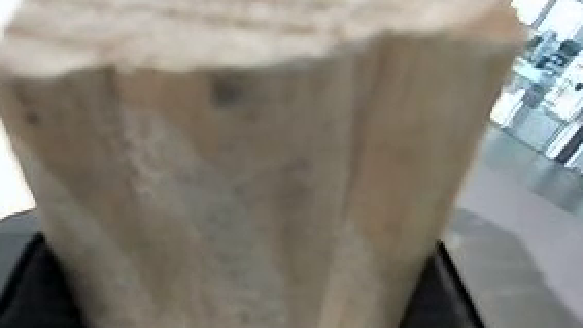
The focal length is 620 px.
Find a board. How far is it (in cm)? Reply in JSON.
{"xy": [244, 122], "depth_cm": 5.7}
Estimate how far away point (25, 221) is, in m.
0.08
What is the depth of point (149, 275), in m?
0.07
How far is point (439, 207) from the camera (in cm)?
6.5
